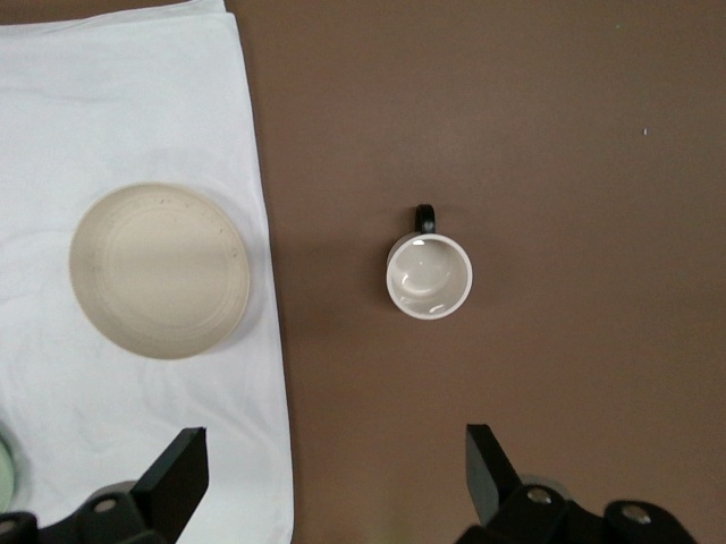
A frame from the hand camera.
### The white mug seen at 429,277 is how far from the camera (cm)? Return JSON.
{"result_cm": 57}

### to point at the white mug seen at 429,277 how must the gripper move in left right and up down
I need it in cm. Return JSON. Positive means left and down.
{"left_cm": -10, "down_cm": -1}

